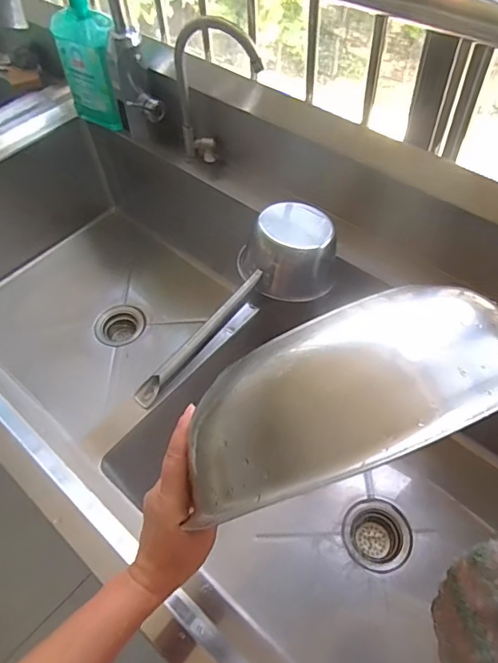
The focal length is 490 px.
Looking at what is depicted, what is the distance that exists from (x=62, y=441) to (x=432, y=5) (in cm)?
71.3

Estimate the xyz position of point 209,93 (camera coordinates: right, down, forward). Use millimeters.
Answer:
(-74, -447, 917)

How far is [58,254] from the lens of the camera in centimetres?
121.5

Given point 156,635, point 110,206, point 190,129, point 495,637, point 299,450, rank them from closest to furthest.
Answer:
point 299,450 < point 495,637 < point 156,635 < point 190,129 < point 110,206

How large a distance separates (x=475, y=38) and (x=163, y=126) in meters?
0.631

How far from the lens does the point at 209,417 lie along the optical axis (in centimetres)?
36.0

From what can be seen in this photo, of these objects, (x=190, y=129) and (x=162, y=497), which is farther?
(x=190, y=129)

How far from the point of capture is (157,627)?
2.087 ft

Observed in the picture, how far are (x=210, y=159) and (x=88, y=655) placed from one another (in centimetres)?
83.6

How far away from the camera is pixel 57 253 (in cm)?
121.5

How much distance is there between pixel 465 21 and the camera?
574 millimetres

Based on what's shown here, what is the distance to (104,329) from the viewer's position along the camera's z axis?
3.692ft

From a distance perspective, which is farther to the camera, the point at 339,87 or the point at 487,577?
the point at 339,87

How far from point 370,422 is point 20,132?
3.599ft

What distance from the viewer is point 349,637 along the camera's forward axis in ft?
3.334

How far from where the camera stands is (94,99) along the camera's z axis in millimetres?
1031

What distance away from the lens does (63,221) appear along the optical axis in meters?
1.204

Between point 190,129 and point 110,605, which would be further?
point 190,129

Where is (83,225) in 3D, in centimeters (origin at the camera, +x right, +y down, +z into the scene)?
(-42.4, -27.3, 125.7)

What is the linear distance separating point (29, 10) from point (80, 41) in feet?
1.502

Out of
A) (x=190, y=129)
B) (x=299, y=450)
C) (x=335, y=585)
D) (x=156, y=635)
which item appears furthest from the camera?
(x=190, y=129)

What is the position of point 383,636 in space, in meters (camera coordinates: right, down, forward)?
(0.259, 0.590, 0.959)

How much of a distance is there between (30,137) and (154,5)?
1.235 feet
